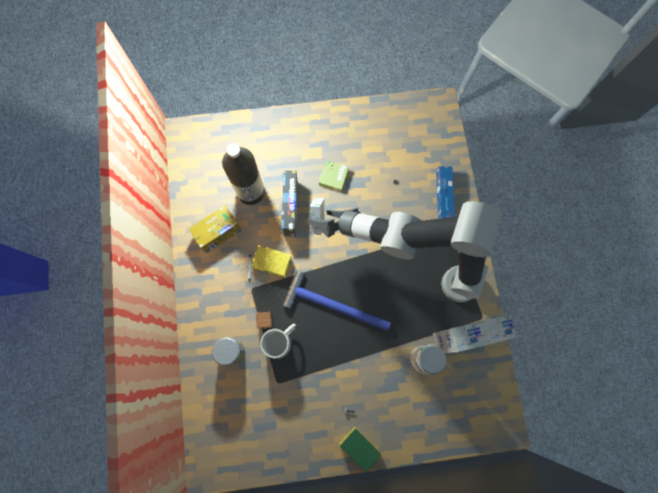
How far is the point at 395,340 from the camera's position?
4.672 feet

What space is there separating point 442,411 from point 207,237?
827mm

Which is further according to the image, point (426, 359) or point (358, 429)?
point (358, 429)

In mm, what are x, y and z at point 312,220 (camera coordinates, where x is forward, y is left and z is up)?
(1258, 43, 67)

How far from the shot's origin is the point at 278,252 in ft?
4.722

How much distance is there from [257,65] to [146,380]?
5.472 feet

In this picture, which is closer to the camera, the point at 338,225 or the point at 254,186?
the point at 338,225

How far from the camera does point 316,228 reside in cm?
128.3

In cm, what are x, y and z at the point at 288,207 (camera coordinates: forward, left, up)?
(141.6, 11.7, 11.1)

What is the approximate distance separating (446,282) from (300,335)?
1.475 ft

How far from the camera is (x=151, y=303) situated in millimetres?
1228

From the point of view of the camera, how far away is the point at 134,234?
116.5 centimetres

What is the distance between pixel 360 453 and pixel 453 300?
19.76 inches

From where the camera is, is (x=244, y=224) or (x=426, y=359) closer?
(x=426, y=359)

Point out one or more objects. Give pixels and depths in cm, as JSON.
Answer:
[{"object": "sponge", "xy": [271, 261], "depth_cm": 143.3}, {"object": "can", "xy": [228, 351], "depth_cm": 130.4}, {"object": "box", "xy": [333, 176], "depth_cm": 150.8}]

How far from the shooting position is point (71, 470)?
6.252 ft

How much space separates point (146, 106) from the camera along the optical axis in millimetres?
1393

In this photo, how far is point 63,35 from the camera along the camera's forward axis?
2.344m
